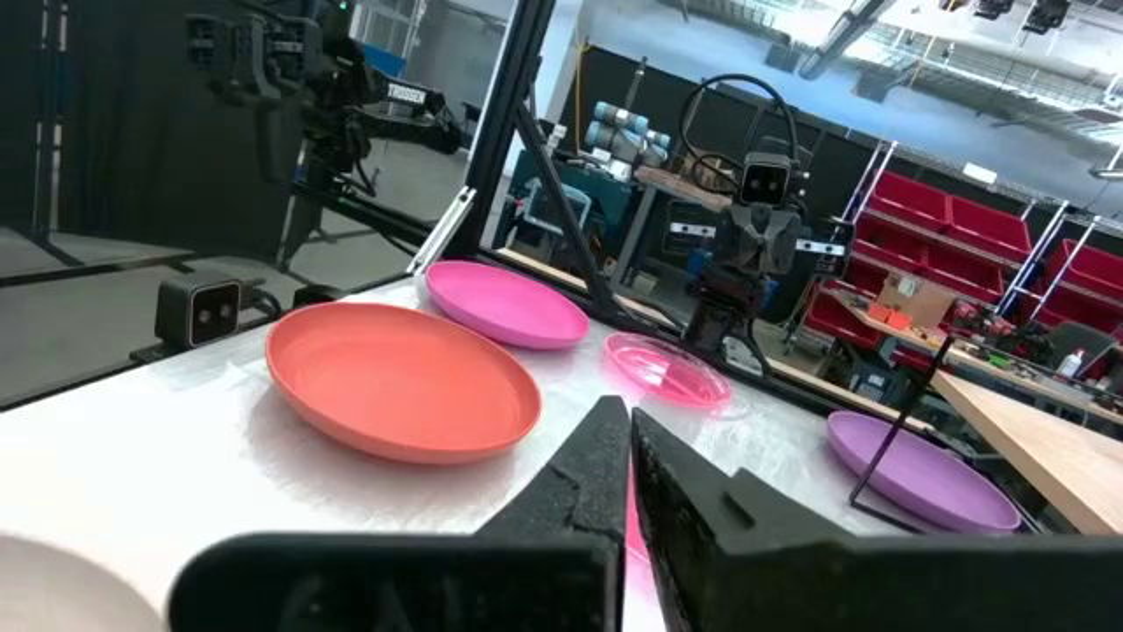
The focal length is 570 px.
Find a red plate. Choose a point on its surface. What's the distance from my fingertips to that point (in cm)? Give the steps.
Where the fingertips would meet: pixel (619, 415), depth ≈ 10.9 cm
Red plate: pixel (411, 388), depth ≈ 43.6 cm
Ahead = object depth − fingertip depth = 43.6 − 10.9 = 32.7 cm
Right of the fingertips ≈ -12.8 cm
Down from the fingertips ≈ 3.5 cm
Distance = √(ahead² + right² + down²) = √(32.7² + (-12.8)² + 3.5²) = 35.3 cm
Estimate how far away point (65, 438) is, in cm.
28.9
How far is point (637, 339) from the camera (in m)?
0.72
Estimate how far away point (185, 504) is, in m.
0.28
